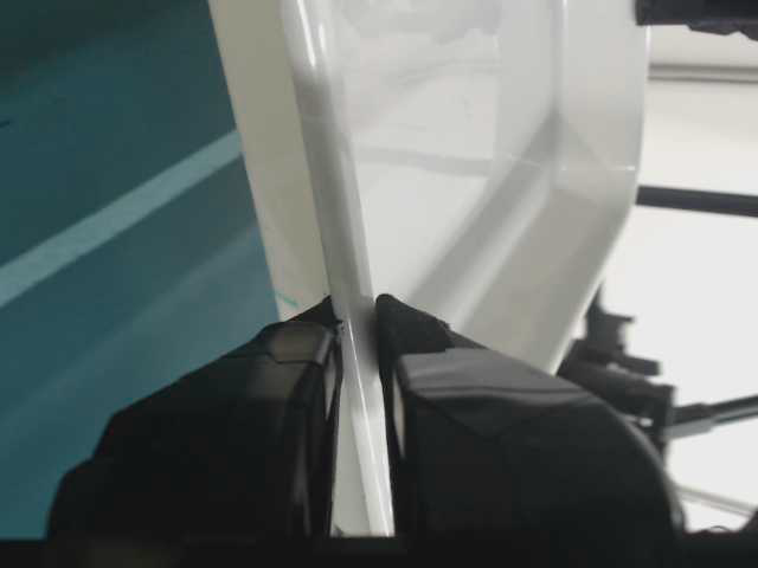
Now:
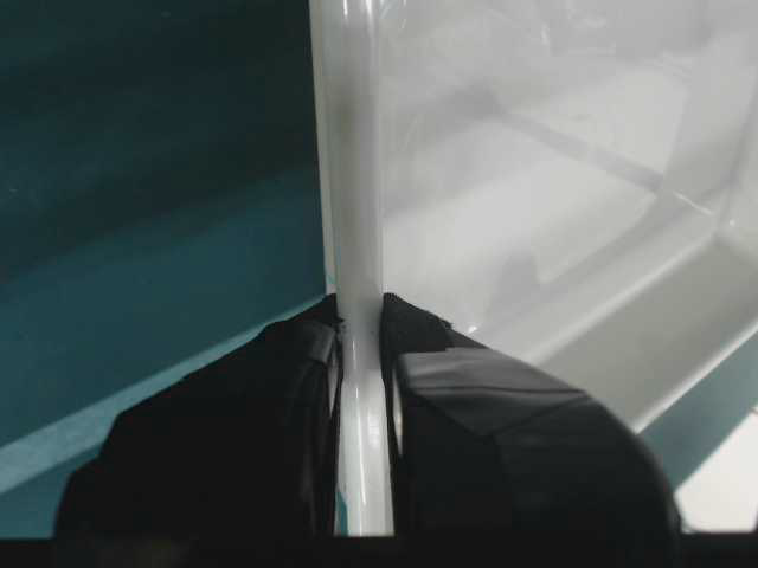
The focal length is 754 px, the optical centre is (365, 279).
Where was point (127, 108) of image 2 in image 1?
out of view
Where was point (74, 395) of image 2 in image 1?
out of view
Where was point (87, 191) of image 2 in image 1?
out of view
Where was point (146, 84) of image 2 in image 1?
out of view
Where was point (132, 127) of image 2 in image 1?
out of view
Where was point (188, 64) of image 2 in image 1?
out of view
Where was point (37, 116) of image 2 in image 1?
out of view
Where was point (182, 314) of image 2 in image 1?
out of view
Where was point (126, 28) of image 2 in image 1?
out of view
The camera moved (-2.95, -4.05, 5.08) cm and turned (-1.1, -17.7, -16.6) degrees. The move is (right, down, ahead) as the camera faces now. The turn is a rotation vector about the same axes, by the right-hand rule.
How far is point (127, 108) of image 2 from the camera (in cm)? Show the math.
Match in image 1: out of view, so can't triangulate
Depth ≈ 16.4 cm
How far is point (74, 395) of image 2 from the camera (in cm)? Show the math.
Match in image 1: out of view, so can't triangulate
Depth ≈ 18.3 cm
